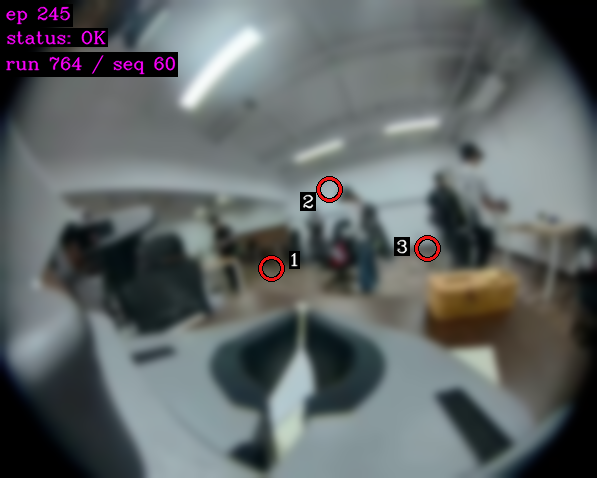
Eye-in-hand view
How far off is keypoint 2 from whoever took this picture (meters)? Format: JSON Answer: {"estimate_m": 4.32}
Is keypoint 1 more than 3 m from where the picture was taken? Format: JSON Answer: {"estimate": true}
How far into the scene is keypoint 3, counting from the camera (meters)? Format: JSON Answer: {"estimate_m": 3.16}
